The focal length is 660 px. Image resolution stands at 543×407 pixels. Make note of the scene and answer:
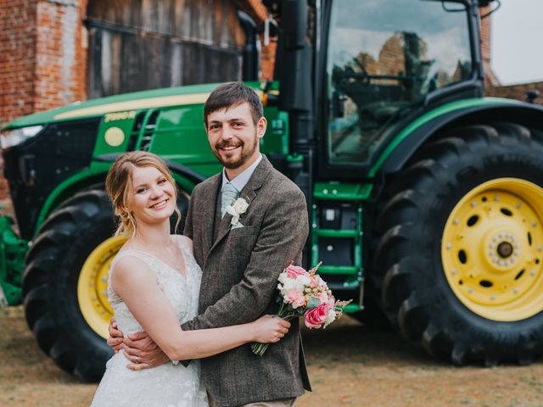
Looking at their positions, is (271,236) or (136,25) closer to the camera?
(271,236)

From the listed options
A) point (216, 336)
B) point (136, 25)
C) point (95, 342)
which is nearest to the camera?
point (216, 336)

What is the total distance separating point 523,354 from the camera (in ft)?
14.4

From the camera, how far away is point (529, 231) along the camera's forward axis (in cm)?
458

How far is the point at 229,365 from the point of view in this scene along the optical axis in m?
2.03

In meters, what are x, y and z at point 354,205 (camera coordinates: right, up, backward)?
(0.56, -0.01, -4.46)

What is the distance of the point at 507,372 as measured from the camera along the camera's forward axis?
426 centimetres

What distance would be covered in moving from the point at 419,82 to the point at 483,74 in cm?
53

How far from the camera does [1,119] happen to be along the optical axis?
8.34m

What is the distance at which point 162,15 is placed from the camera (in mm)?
9391

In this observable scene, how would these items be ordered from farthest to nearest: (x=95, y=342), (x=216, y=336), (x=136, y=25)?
(x=136, y=25)
(x=95, y=342)
(x=216, y=336)

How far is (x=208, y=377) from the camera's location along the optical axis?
6.79 feet

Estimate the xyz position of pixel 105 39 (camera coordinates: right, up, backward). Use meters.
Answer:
(-2.22, 2.19, -8.88)

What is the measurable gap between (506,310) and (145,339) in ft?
10.4

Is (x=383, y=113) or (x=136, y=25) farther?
(x=136, y=25)

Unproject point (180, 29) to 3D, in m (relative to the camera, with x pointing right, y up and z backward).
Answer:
(-1.32, 2.52, -9.59)

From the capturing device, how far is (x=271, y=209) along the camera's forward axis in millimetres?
2053

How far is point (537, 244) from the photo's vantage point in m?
4.57

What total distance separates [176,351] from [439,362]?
299 centimetres

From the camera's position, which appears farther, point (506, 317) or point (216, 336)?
point (506, 317)

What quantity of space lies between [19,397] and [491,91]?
975 centimetres

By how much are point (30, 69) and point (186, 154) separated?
4.47 metres

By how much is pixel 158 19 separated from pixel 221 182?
7.68m
